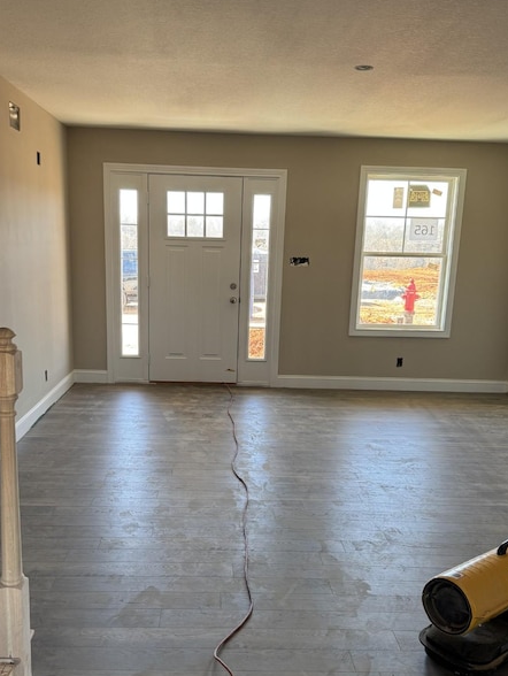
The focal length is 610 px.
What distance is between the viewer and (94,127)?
19.9 feet

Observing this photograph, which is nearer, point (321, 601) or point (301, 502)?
point (321, 601)

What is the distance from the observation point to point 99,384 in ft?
20.8

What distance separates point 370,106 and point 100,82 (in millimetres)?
1972

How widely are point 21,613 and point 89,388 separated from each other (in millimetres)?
4554

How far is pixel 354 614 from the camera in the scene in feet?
7.98

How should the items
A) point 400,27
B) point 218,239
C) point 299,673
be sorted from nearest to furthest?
point 299,673
point 400,27
point 218,239

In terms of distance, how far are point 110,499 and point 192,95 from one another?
2.93 meters

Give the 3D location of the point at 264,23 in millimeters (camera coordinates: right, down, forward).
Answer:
(49, -1481, 3028)

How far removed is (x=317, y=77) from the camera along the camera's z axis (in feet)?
13.0

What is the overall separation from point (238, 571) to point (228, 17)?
258cm

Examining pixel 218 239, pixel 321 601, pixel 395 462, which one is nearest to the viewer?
pixel 321 601

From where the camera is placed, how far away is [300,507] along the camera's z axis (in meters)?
3.47

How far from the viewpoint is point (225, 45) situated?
338cm

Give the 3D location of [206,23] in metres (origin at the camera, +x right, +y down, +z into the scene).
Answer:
(-0.23, -1.50, 3.05)

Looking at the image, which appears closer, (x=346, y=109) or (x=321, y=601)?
(x=321, y=601)

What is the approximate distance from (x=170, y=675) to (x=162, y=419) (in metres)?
3.22

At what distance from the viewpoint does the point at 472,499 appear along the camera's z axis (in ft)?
12.0

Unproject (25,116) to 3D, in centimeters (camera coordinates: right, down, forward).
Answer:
(-173, -167, 474)

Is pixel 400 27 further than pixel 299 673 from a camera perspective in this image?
Yes

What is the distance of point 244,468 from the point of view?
407 centimetres

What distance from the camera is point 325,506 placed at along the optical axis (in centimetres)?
349

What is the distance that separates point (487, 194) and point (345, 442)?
10.6 feet
